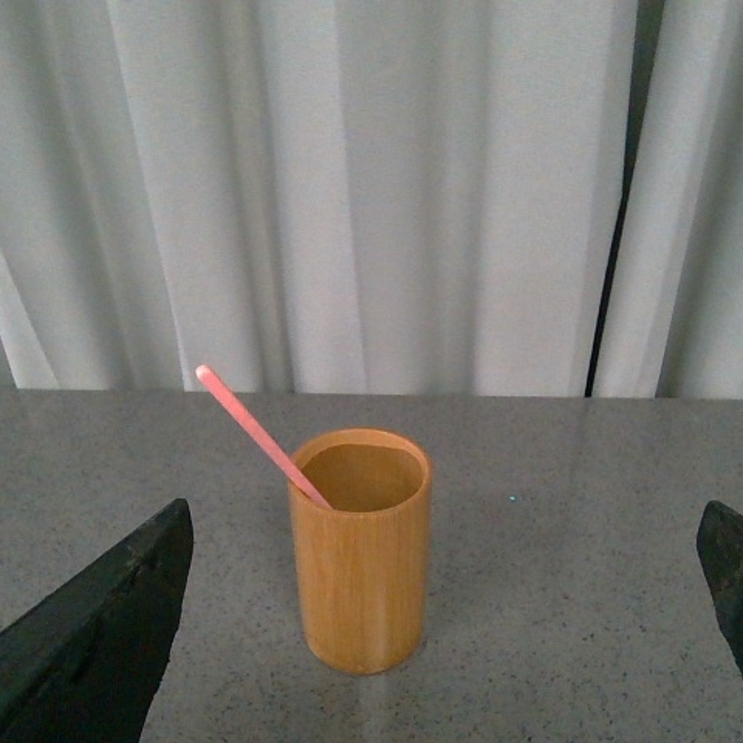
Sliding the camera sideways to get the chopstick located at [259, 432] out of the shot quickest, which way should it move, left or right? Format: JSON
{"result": "right"}
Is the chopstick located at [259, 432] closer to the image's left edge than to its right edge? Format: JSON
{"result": "yes"}
